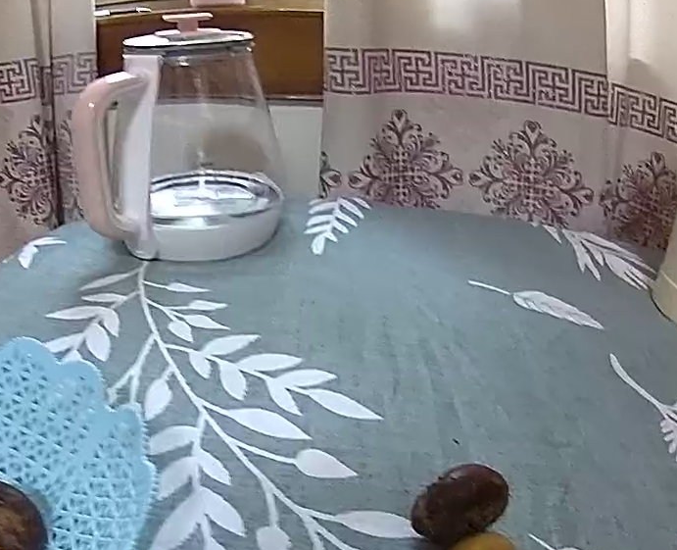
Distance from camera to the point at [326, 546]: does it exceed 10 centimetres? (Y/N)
Y
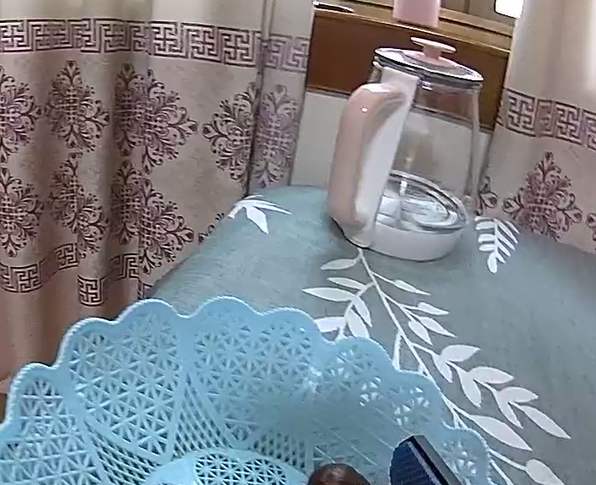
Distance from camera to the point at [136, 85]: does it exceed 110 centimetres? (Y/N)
N
